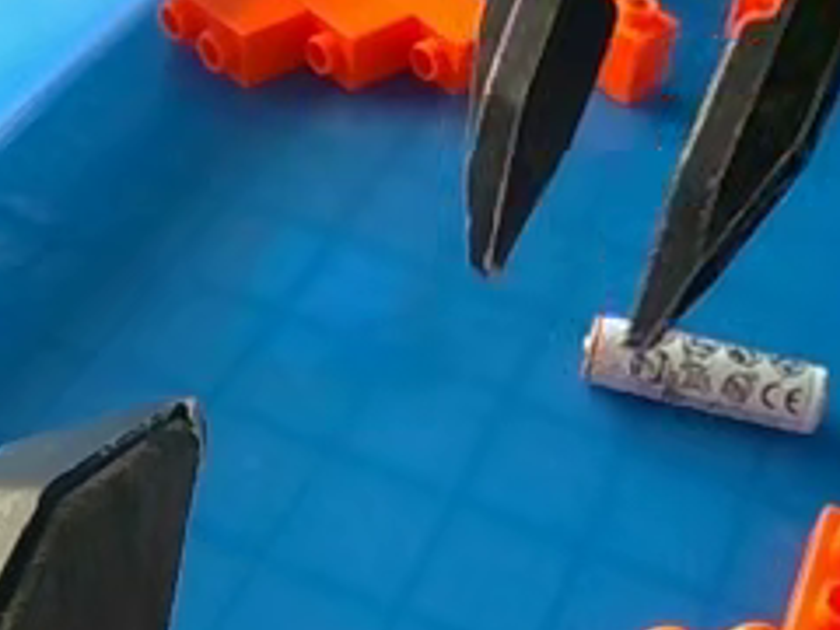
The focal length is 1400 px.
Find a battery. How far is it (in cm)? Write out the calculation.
Position in the image: (740, 383)
Edge pixels: (587, 347), (825, 403)
Size in pixels = √((825 - 587)² + (403 - 347)²) = 244 px
Physical size ≈ 4.4 cm
Distance = focal length × physical size / size in pixels = 1400 × 4.4 / 244 = 25.2 cm
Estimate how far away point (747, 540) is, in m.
0.241
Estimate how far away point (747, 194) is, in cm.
21.4
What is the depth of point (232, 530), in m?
0.229
